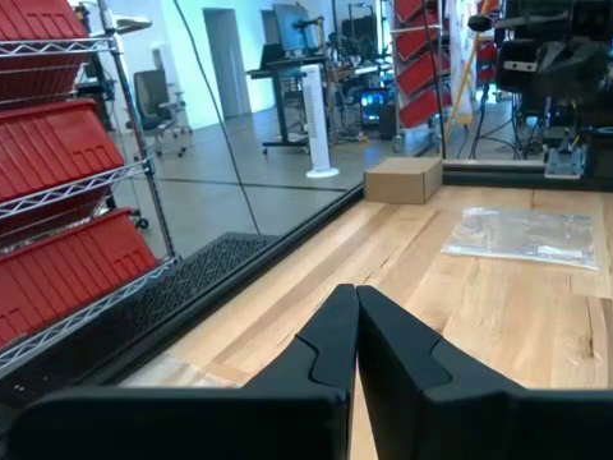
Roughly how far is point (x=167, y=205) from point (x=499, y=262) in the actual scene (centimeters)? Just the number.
328.6
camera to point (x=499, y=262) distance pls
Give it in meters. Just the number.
0.463
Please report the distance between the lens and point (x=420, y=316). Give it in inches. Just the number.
15.3
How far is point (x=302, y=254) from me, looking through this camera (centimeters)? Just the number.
55.3
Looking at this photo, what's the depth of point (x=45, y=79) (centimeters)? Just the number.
107.2
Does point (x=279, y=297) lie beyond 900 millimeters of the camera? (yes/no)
no
